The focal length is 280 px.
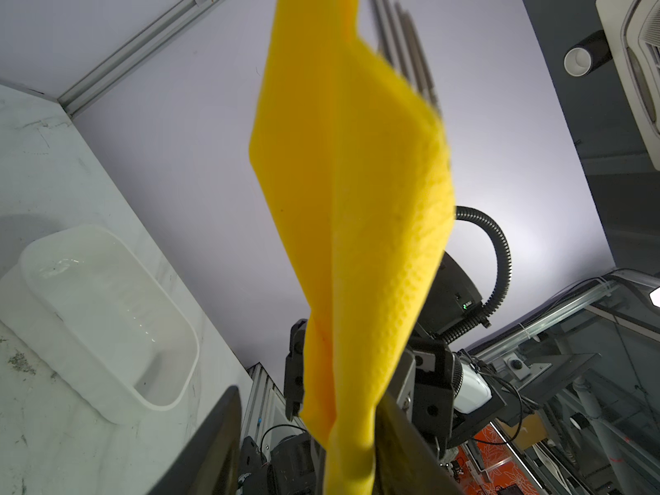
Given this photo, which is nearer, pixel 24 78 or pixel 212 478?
pixel 212 478

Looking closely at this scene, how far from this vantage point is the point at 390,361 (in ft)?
0.217

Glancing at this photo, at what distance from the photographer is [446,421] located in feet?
0.559

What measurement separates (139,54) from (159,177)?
0.790 ft

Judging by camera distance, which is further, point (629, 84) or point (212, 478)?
point (629, 84)

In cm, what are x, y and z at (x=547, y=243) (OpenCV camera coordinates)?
(54.2, -0.9, 74.4)

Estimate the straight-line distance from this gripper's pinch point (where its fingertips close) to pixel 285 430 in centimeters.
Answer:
71.4

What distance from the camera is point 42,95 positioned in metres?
0.513

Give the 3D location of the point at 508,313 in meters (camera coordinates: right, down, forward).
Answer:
(0.471, 0.163, 0.784)

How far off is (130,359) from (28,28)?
0.515m

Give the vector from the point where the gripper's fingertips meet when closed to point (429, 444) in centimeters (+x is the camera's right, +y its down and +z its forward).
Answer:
(6.4, 5.6, 7.2)

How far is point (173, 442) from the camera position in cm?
39.1

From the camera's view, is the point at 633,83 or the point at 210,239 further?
the point at 633,83

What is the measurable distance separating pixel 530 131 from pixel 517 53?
160mm

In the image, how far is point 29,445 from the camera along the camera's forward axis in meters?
0.246

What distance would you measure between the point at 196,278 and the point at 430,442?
66.2cm

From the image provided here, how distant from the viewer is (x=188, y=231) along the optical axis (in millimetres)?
664

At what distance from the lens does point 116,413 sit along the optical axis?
1.031 ft

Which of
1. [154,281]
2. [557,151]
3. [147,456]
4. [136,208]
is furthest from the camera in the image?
[557,151]

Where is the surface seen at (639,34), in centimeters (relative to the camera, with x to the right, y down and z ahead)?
(145.4, -94.0, 142.3)

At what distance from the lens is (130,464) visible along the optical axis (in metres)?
0.323

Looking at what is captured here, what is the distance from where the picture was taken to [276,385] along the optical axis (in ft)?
2.567

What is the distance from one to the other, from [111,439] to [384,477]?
0.397 meters

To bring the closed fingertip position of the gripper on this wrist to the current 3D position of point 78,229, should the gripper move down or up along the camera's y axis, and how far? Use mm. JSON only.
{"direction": "up", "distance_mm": 72}

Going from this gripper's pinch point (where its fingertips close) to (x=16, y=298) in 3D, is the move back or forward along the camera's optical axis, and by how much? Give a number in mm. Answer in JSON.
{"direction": "forward", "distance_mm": 163}

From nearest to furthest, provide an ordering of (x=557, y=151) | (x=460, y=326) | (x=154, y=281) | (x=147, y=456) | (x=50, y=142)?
(x=460, y=326) < (x=147, y=456) < (x=154, y=281) < (x=50, y=142) < (x=557, y=151)

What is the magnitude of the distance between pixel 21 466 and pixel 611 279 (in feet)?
3.672
